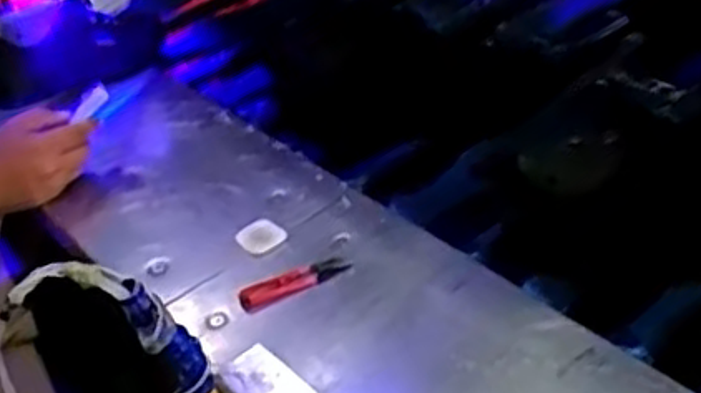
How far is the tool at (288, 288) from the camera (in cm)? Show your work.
Opposite edges: (241, 306), (350, 262)
Actual size across the line of sight ≈ 10.6 cm
Size in pixels = sqrt((350 - 241)^2 + (306 - 262)^2) = 118 px
Focal length ≈ 930 px
Depth = focal length * actual size / size in pixels = 930 * 10.6 / 118 = 83.5 cm
